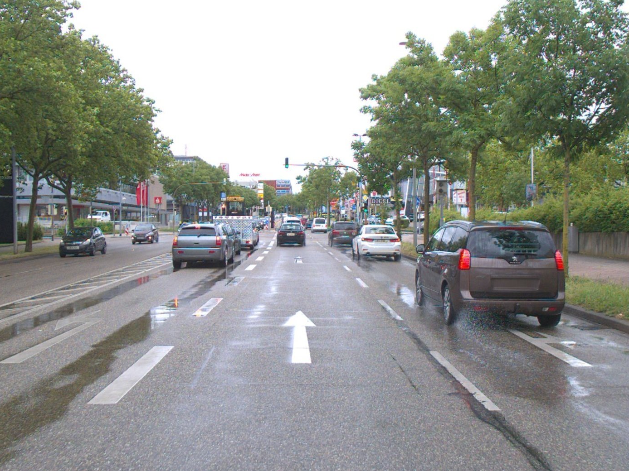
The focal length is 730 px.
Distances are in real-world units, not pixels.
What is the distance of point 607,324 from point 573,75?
5.92 m

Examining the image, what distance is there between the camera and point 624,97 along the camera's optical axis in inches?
591

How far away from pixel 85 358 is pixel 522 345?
5787 mm

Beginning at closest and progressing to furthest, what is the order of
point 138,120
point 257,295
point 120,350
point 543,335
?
point 120,350
point 543,335
point 257,295
point 138,120

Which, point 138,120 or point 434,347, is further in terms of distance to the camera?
point 138,120

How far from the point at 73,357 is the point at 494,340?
5.38 meters

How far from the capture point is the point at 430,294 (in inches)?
538

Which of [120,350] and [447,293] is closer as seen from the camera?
[120,350]

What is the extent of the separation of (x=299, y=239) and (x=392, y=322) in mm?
34695

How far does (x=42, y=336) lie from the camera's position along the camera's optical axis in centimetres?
1008

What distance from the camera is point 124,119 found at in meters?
40.6

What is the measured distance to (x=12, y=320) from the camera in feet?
38.5

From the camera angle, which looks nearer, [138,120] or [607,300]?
[607,300]

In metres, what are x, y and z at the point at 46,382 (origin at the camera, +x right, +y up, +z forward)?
(-2.64, -1.38, 7.23)

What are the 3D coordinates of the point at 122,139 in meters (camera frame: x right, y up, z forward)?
(-10.69, 5.10, 40.76)

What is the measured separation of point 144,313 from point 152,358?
4.41 m

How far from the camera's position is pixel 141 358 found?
8.40 metres

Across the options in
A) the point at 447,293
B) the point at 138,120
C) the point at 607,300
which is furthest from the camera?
the point at 138,120

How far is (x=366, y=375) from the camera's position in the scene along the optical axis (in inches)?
297

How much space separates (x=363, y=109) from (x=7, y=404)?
1056 inches

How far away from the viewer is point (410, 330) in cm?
1091

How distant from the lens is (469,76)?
78.5 feet

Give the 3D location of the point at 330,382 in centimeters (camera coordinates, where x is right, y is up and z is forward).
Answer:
(16, -138, 724)
